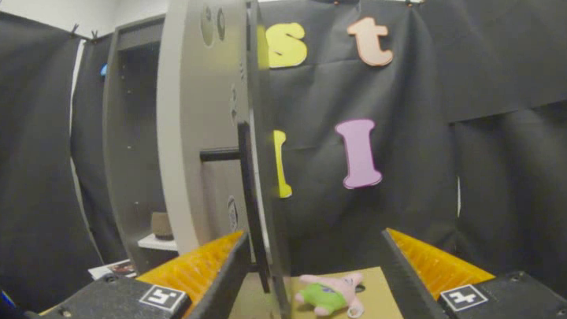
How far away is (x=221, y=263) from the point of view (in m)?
0.12

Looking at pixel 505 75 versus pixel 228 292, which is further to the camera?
pixel 505 75

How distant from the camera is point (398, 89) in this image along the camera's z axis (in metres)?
0.98

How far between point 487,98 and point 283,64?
0.87 meters

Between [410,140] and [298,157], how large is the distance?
0.50 meters

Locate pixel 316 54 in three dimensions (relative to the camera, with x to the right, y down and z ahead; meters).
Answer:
(0.139, -0.538, 1.044)

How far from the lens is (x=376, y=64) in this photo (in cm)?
99.6

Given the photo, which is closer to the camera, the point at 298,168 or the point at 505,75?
the point at 505,75

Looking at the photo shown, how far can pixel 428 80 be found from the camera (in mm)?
937

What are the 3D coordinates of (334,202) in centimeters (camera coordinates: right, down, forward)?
(21.9, 22.2, 109.3)

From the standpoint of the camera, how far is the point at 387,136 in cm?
102.4

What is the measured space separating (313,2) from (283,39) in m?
0.29

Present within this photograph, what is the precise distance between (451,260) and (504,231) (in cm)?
94.4

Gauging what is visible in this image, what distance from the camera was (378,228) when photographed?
3.519ft

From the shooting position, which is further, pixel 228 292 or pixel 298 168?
pixel 298 168

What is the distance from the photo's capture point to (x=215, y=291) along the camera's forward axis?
0.09 meters

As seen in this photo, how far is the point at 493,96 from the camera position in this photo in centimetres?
62.3

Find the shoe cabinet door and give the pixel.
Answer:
(198,109)
